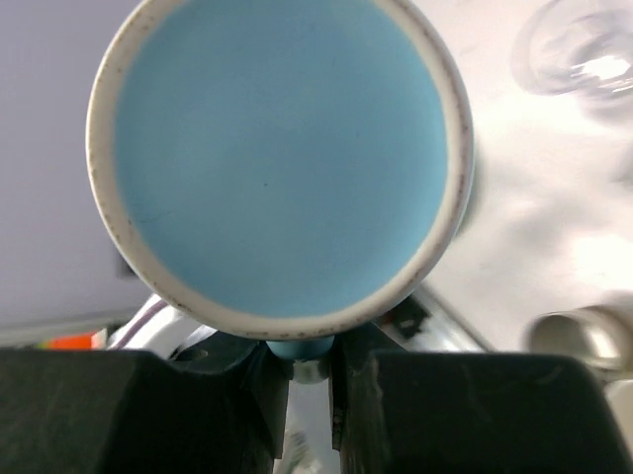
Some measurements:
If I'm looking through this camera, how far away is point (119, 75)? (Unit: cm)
Depth: 7.4 cm.

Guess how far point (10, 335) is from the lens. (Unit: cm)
68.8 cm, roughly.

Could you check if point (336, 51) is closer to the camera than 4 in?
Yes

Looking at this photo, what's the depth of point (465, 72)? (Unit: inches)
It's 20.2 in away.

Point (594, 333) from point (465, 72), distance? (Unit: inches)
13.9 in or so.

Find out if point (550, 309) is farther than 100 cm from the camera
No

